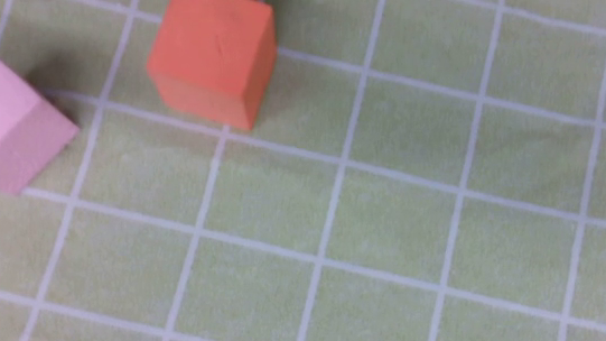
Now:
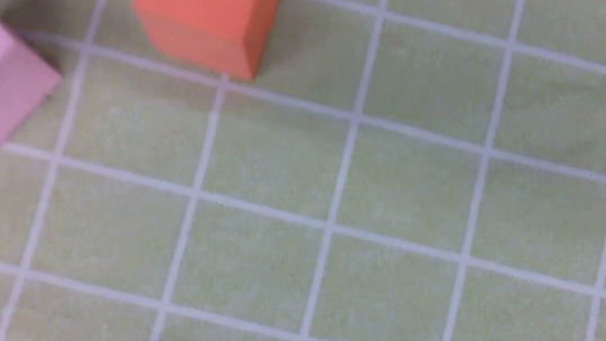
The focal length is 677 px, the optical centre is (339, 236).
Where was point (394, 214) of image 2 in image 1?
[378, 249]
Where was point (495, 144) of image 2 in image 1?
[469, 185]
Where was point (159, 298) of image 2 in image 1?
[163, 327]
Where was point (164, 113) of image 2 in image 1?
[170, 160]
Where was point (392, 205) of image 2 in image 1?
[376, 241]
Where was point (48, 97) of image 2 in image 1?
[67, 147]
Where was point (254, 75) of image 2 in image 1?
[252, 126]
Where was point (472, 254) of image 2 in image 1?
[449, 284]
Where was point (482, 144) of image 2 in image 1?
[457, 185]
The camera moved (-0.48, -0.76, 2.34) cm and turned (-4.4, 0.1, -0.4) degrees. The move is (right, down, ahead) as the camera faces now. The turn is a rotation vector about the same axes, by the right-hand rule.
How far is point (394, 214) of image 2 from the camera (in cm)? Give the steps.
In image 1: (378, 249)
Lens distortion: small
Without the rotation = (378, 249) rotated by (4.4, -0.1, 0.4) degrees = (377, 197)
Parallax in x = 377 - 394 = -17 px
Pixels from centre = 377 - 339 = 38 px
Depth = (focal length × move right - pixels from centre × move ahead) / parallax = (677 × (-0.48) - 38 × 2.34) / (-17) = (-324.96 - 88.92) / (-17) = -413.88 / (-17) = 24.3 cm
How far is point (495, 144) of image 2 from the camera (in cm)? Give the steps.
In image 1: (469, 185)
Lens distortion: small
Without the rotation = (469, 185) rotated by (4.4, -0.1, 0.4) degrees = (469, 133)
Parallax in x = 469 - 495 = -26 px
Pixels from centre = 469 - 339 = 130 px
Depth = (focal length × move right - pixels from centre × move ahead) / parallax = (677 × (-0.48) - 130 × 2.34) / (-26) = (-324.96 - 304.2) / (-26) = -629.16 / (-26) = 24.2 cm
